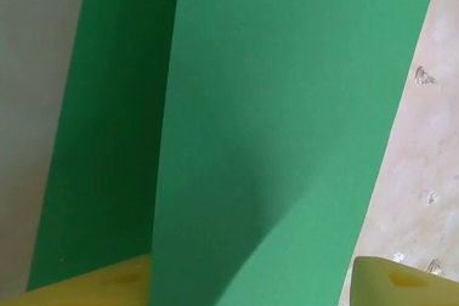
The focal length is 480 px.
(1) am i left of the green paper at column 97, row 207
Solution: no
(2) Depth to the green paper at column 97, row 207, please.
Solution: 90 mm
